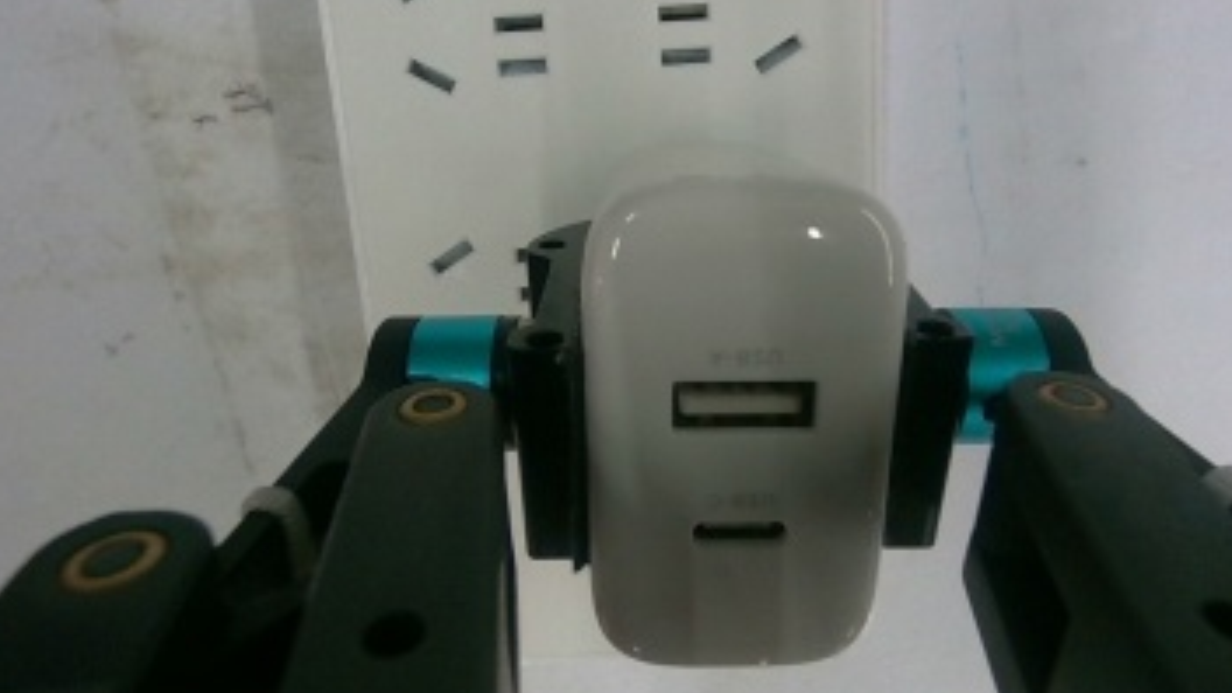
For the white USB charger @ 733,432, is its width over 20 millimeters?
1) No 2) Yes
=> 2
